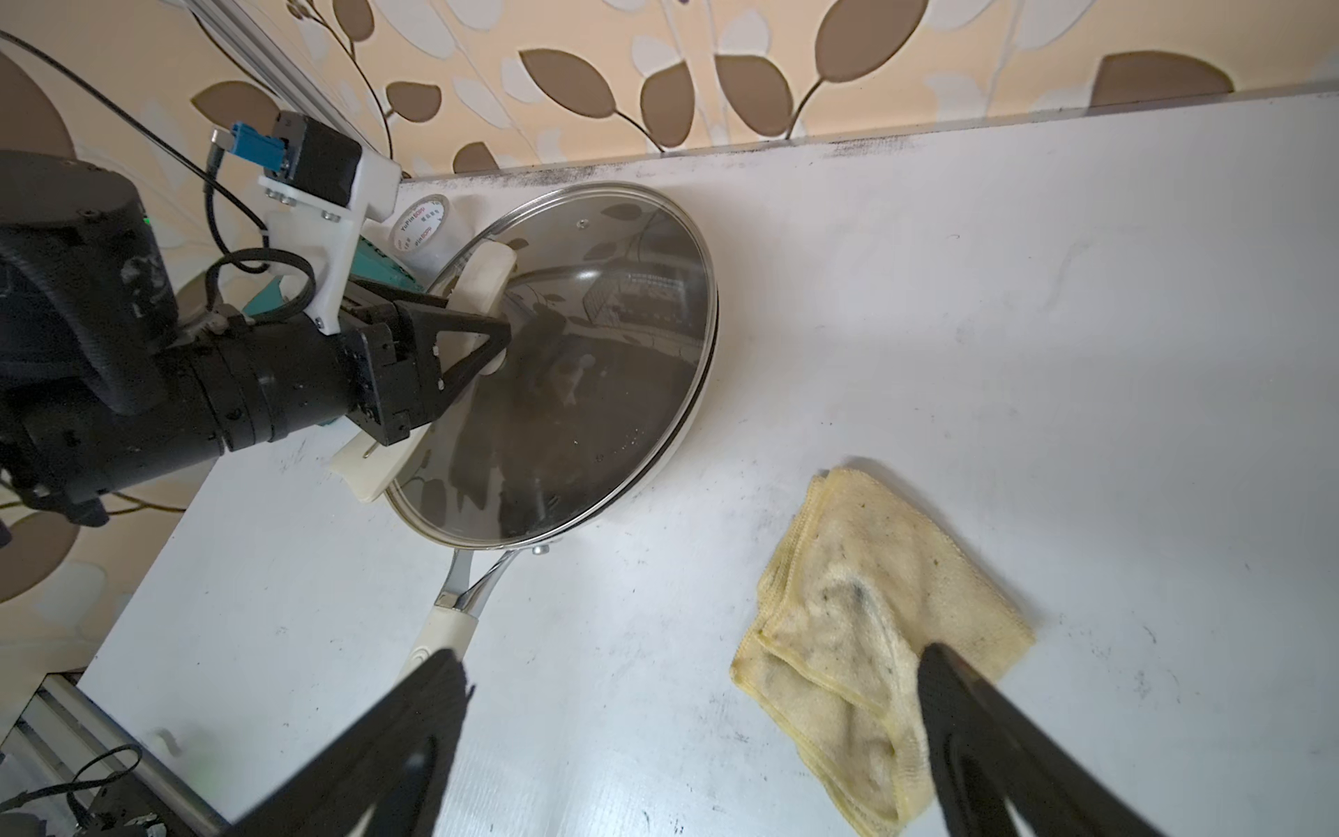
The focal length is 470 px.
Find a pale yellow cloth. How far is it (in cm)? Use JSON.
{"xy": [872, 588], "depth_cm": 27.9}
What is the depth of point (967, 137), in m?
0.436
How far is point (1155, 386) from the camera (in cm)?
30.7
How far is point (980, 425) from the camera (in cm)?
33.2
